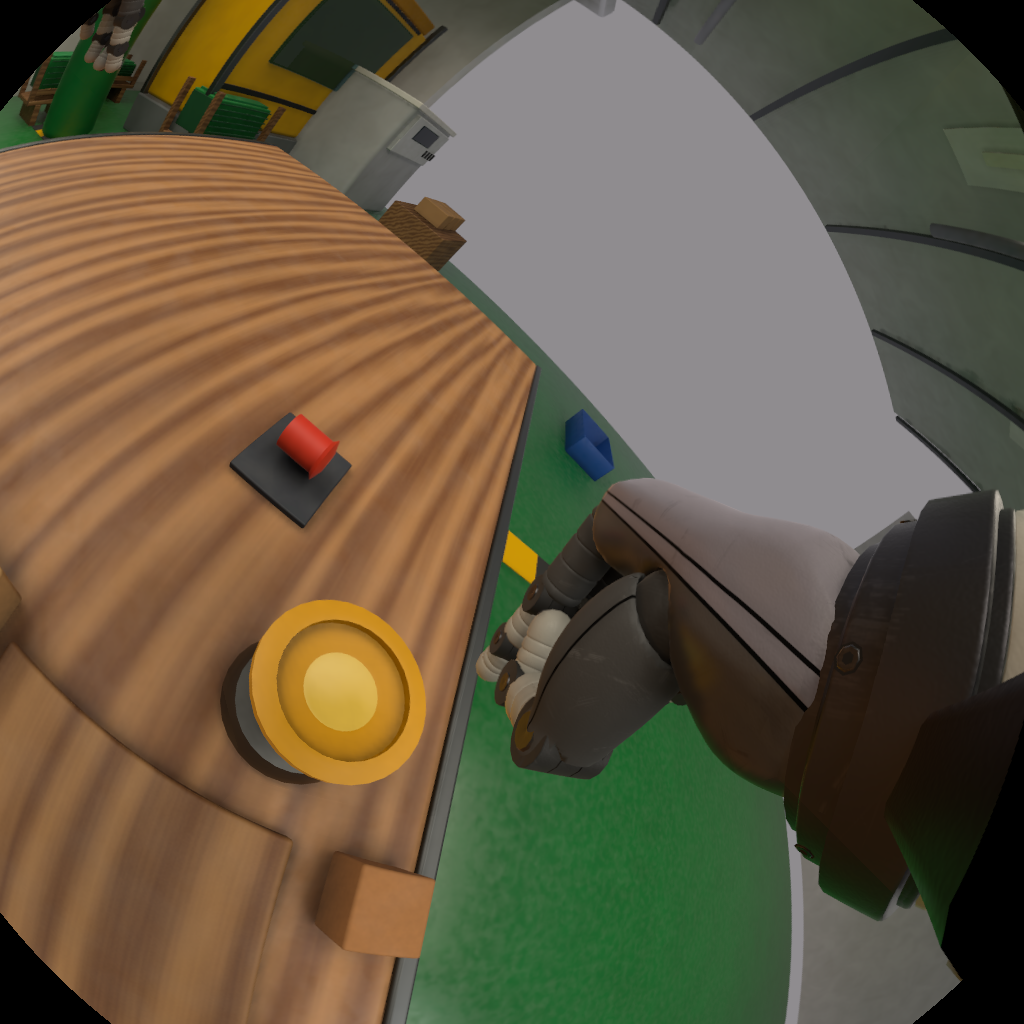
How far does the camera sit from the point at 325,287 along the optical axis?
0.520 metres

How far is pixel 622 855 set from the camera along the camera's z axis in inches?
50.01

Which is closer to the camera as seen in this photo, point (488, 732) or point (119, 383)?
point (119, 383)

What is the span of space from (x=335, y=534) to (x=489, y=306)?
449.8 centimetres

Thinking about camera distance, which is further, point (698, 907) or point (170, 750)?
point (698, 907)

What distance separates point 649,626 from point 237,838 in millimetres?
264

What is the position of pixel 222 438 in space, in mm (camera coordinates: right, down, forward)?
(-262, -67, 283)

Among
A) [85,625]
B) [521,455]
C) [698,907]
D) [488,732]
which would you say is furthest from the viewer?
[698,907]

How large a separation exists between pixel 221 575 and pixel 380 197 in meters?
4.555

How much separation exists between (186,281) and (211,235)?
0.513 feet

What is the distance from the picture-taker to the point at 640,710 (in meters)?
0.072

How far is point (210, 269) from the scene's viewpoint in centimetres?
34.1

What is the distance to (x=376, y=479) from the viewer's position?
16.18 inches

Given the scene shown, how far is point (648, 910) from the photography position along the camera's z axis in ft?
3.689

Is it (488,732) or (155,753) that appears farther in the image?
(488,732)

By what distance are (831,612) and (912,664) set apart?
19 mm

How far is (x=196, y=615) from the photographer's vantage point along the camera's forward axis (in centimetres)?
20.4

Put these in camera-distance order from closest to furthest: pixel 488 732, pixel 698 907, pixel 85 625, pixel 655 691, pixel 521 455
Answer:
1. pixel 655 691
2. pixel 85 625
3. pixel 521 455
4. pixel 488 732
5. pixel 698 907

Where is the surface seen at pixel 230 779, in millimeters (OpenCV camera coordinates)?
(-180, 171, 163)

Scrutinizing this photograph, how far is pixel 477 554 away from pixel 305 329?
382mm

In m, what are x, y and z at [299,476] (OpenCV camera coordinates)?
(-0.197, -0.033, 0.325)

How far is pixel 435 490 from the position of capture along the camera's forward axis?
0.477 meters

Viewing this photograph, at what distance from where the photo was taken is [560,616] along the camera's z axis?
127 mm
